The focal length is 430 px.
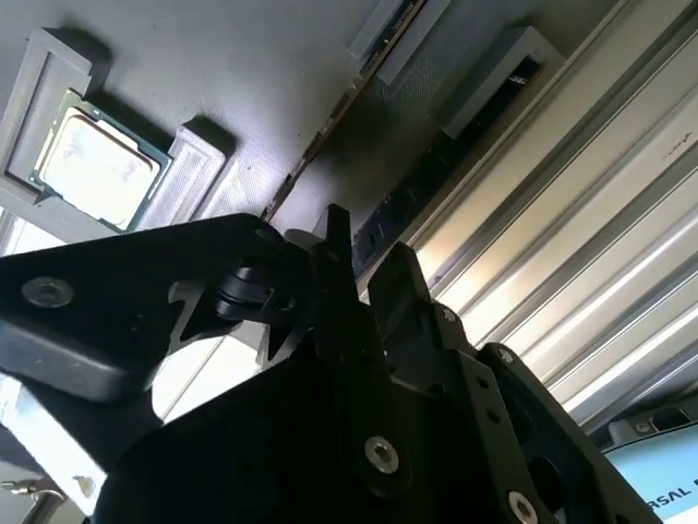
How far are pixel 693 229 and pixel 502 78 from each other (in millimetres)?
115

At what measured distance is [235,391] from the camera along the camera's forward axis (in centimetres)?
7.4

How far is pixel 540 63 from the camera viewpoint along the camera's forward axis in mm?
119

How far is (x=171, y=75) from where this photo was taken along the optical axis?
14.0 cm

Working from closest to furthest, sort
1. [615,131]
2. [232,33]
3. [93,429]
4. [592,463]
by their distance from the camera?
[93,429] → [592,463] → [232,33] → [615,131]

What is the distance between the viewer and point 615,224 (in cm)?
17.2

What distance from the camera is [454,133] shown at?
13.4 centimetres

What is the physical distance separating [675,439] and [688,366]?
0.123 feet

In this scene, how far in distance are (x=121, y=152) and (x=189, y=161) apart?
0.85 inches

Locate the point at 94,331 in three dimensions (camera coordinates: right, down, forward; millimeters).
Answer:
(-40, 11, 67)

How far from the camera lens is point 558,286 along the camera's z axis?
186 millimetres

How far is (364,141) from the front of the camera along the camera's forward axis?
149mm

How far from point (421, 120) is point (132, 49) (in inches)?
3.80

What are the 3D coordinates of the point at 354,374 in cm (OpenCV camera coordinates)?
(0.1, 2.0, 7.5)

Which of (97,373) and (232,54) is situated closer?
(97,373)

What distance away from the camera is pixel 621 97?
15.1 cm

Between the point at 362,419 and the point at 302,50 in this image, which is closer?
the point at 362,419

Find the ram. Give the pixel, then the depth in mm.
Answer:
[339,104], 143 mm
